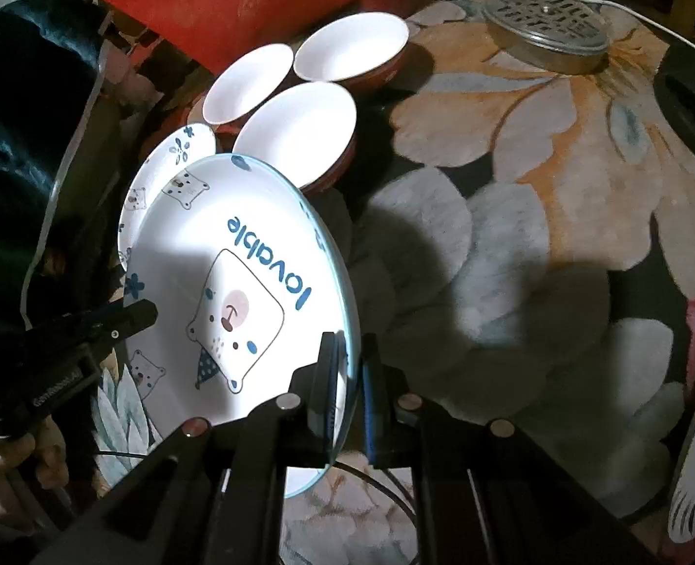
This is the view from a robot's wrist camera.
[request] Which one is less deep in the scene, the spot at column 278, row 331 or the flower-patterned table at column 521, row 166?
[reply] spot at column 278, row 331
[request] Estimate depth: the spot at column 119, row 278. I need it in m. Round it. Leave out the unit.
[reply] 0.34
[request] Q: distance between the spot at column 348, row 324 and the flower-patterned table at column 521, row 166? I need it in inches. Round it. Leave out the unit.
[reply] 7
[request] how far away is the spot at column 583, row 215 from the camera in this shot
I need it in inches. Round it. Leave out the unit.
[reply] 6
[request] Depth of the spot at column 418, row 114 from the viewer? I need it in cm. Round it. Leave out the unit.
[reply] 22
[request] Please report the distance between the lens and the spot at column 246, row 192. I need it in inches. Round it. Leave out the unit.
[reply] 6
